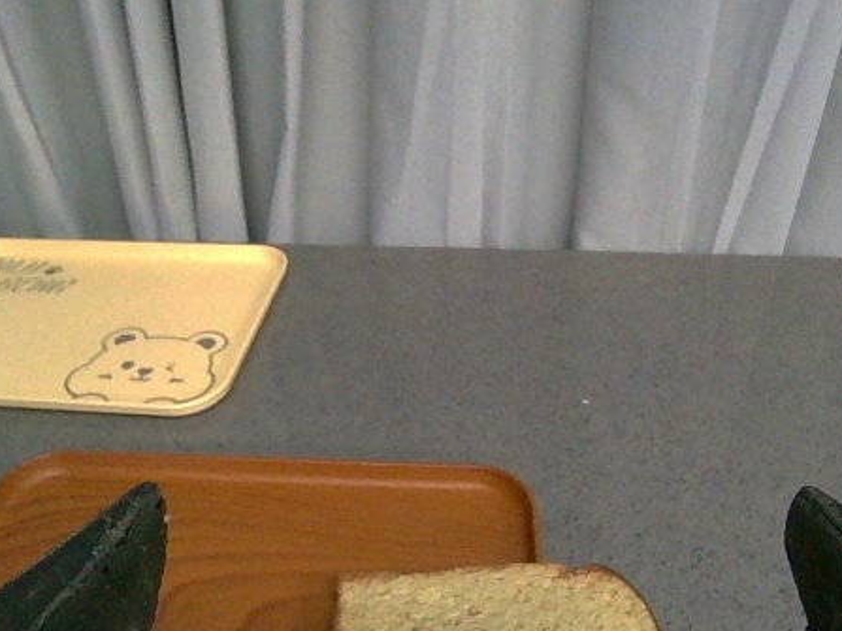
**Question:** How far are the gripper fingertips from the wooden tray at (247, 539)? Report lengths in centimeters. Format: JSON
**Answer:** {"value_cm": 33.0}

